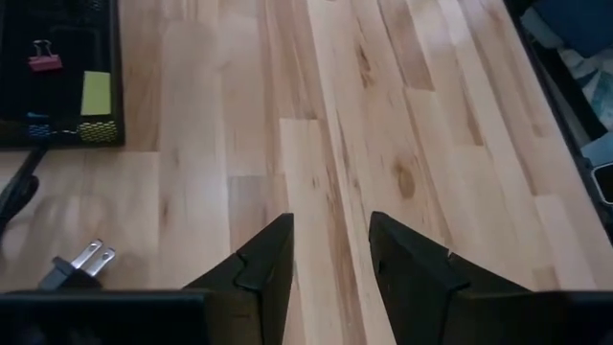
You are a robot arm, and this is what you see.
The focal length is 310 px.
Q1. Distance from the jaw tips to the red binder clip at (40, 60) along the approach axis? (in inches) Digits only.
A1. 5

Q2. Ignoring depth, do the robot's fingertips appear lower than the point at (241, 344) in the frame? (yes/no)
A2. no

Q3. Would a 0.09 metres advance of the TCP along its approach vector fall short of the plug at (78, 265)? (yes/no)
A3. no

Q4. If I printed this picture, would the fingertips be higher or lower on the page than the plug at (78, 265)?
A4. higher

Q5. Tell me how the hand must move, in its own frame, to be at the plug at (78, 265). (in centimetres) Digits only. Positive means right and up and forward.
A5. (-13, -4, 4)

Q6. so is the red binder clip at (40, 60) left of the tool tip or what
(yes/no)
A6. yes

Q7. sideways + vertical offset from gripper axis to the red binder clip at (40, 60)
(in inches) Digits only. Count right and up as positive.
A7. (-7, 2)

